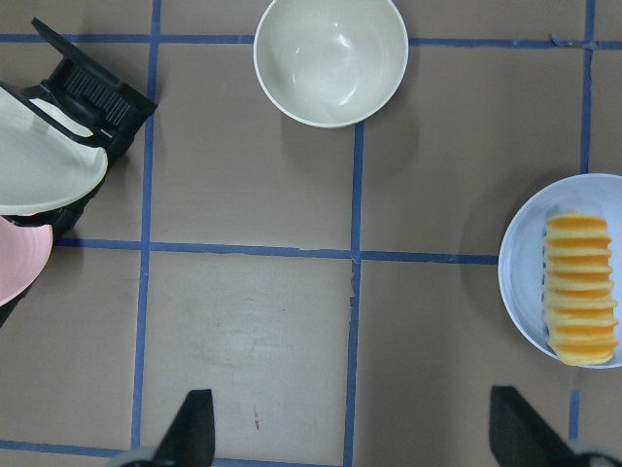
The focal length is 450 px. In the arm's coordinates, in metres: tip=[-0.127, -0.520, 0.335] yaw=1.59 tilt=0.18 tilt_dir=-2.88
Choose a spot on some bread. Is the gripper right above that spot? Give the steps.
Bread: at (580, 289)
Spot straight below the gripper: (342, 306)
Error right in the image ≈ 0.231 m
Error up in the image ≈ 0.017 m
Image right, in the arm's axes = (cos(yaw), sin(yaw)) = (cos(1.59), sin(1.59)) = (-0.019, 1.000)
Image up, in the arm's axes = (-sin(yaw), cos(yaw)) = (-1.000, -0.019)
Move = error right × image right + error up × image up = 0.231 × (-0.019, 1.000) + 0.017 × (-1.000, -0.019) = (-0.021, 0.231) m
New position = tip + move = (-0.127, -0.520) + (-0.021, 0.231) = (-0.148, -0.289) m
Length of the move = √((-0.021)² + 0.231²) = 0.232 m
Lined up (within 0.02 m)? 0.232 ≥ 0.02, so no
